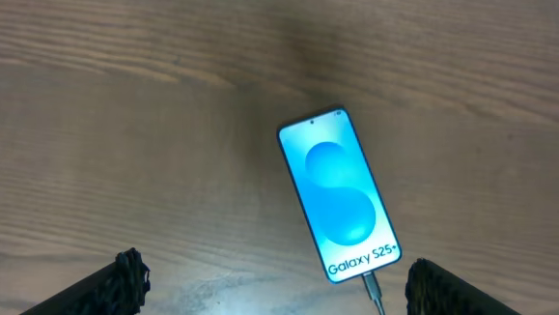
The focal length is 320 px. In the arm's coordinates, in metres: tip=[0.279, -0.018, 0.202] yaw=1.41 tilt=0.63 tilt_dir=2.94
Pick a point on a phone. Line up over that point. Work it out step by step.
Phone: pixel (352, 230)
Where the gripper would land: (268, 239)
Gap right in the image ≈ 0.079 m
Gap up in the image ≈ 0.010 m
Image right, in the arm's axes = (cos(yaw), sin(yaw)) = (cos(1.41), sin(1.41)) = (0.160, 0.987)
Image up, in the arm's axes = (-sin(yaw), cos(yaw)) = (-0.987, 0.160)
Move = gap right × image right + gap up × image up = 0.079 × (0.160, 0.987) + 0.010 × (-0.987, 0.160) = (0.003, 0.080) m
Target = tip + move = (0.279, -0.018) + (0.003, 0.080) = (0.282, 0.062) m
Length of the move = √(0.003² + 0.080²) = 0.080 m
Lined up before the move (within 0.02 m)? 0.080 ≥ 0.02, so no
